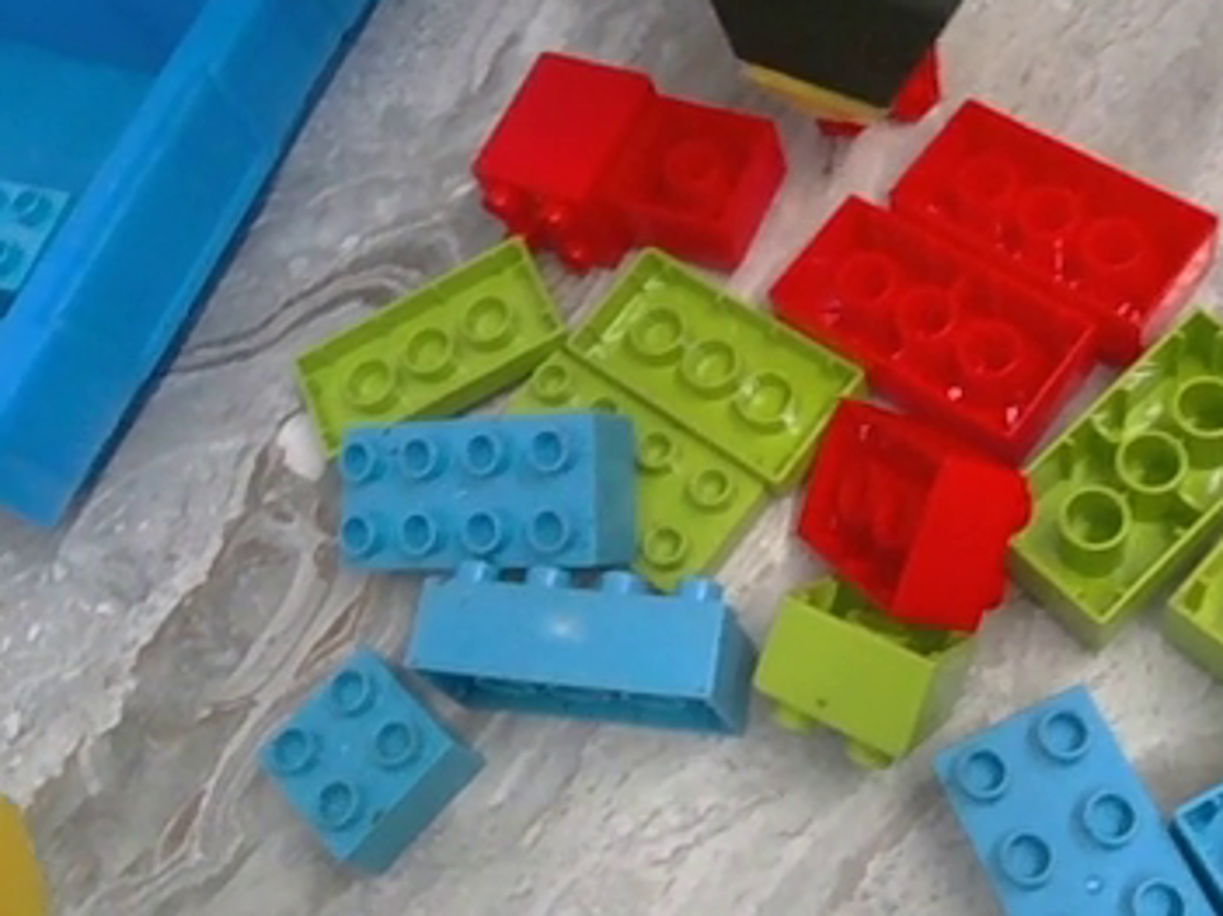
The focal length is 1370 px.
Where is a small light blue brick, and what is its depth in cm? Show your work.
Pixel: (364, 761)
Edge pixels: (303, 703), (426, 826)
Apparent size = sqrt((426 - 303)^2 + (826 - 703)^2) = 174 px
Real size ≈ 3.6 cm
Distance = focal length * real size / apparent size = 1370 * 3.6 / 174 = 28.3 cm
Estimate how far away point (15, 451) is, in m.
0.303
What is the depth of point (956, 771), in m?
0.244
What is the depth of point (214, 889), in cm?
29.1
